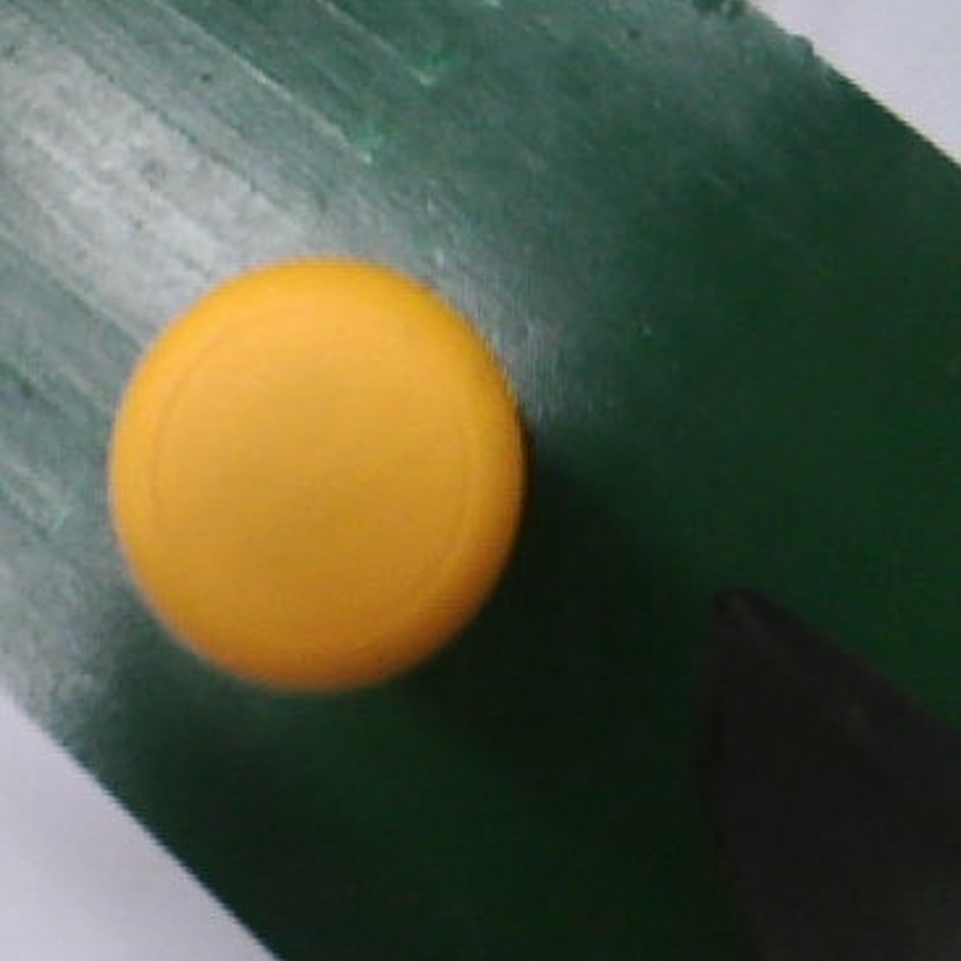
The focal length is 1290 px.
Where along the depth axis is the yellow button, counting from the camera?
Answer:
119 mm
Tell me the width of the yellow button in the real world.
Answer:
39 mm
